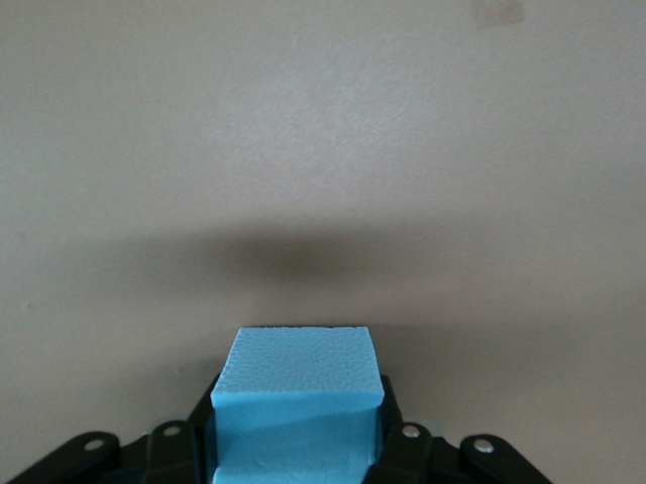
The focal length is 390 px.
Input: Looking at this photo, what's the depth of the surface at (360, 296)? Round it. Spell it out.
Output: eighteen centimetres
Input: What distance separates the surface at (313, 336) from the camera? Round it. Spell it out.
Output: seventeen centimetres
Input: How far away from the viewer does the surface at (217, 33) sit? Round it. Spell it out.
Output: fifteen centimetres
Input: Estimate depth: the surface at (482, 193). Round it. Spell it out.
Output: seventeen centimetres
Input: Range to the surface at (444, 81)? Round it. Spell it out.
Output: sixteen centimetres
Input: Please report the distance between the lens and the surface at (468, 208). Round it. Spell it out.
Output: seventeen centimetres
Input: Give me the range from the camera to the surface at (155, 94). Round it. Spell it out.
Output: sixteen centimetres
